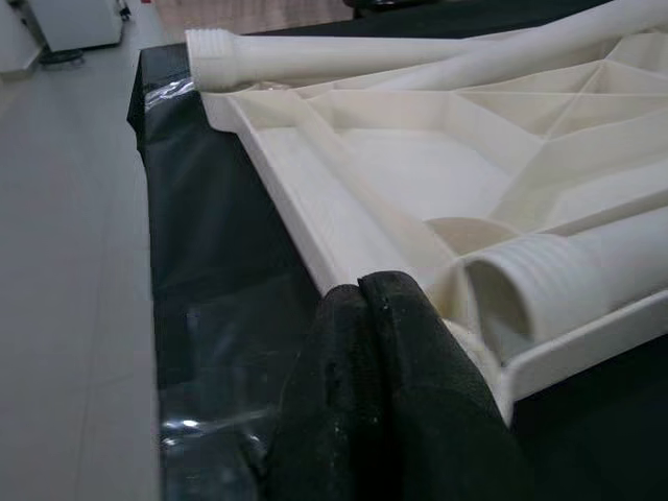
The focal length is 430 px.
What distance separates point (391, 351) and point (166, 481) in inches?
5.11

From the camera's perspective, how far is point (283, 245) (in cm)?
24.5

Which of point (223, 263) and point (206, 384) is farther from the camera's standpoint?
point (223, 263)

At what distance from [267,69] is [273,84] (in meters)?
0.013

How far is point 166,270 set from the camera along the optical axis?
253mm

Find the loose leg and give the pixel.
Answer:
(564, 283)

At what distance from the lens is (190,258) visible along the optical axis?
256mm

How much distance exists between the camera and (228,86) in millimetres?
352

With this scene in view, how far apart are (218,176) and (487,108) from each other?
0.205 m

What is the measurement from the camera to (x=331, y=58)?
14.04 inches

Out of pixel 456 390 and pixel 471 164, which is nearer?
pixel 456 390

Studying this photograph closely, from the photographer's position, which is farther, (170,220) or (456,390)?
(170,220)

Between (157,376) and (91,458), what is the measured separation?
0.799m

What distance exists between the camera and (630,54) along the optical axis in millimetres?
357

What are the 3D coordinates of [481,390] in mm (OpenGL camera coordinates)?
(21, -20, -62)

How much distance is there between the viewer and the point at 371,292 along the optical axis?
0.083 m

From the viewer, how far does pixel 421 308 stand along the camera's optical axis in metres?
0.076

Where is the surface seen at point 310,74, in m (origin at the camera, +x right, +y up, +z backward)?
(-0.025, 0.155, -0.362)
